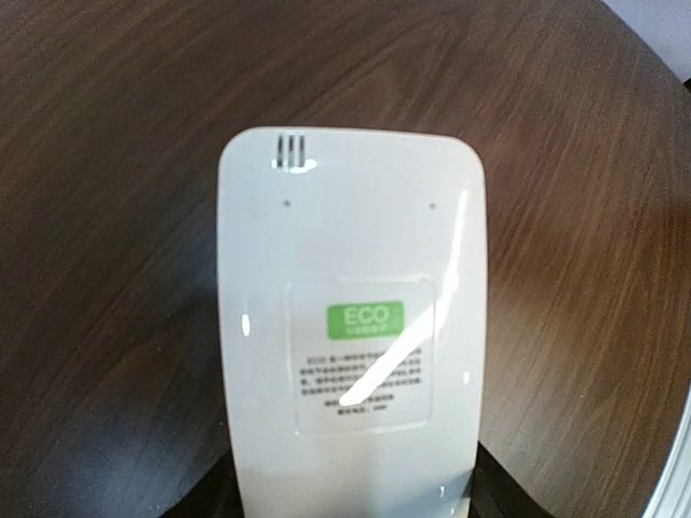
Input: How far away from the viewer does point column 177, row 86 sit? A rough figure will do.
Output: 6 inches.
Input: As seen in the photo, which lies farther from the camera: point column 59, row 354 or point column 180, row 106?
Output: Point column 180, row 106.
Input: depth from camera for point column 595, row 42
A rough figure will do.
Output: 9 inches.
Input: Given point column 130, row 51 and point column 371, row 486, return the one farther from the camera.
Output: Point column 130, row 51.
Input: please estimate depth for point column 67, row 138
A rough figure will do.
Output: 5 inches.
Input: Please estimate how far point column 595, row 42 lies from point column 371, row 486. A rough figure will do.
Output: 14 inches.
